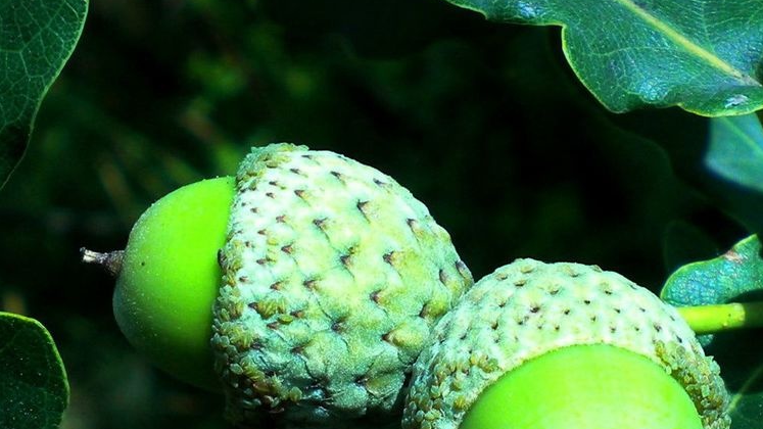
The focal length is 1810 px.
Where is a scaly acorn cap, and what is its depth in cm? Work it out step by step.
Location: (529, 333)
Opposite edges: (408, 395), (682, 318)
Size in the image = √((682 − 408)² + (395 − 318)²) = 285 px
Actual size ≈ 1.8 cm
Depth = focal length × actual size ÷ size in the image = 1810 × 1.8 ÷ 285 = 11.4 cm
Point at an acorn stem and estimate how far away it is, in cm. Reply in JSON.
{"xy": [755, 316], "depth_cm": 12.4}
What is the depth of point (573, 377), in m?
0.107
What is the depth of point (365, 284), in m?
0.119
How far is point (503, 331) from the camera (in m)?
0.113
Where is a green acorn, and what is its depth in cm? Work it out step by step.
Location: (288, 292)
Opposite edges: (88, 256), (457, 296)
Size in the image = √((457 − 88)² + (296 − 256)²) = 371 px
Actual size ≈ 2.5 cm
Depth = focal length × actual size ÷ size in the image = 1810 × 2.5 ÷ 371 = 12.2 cm
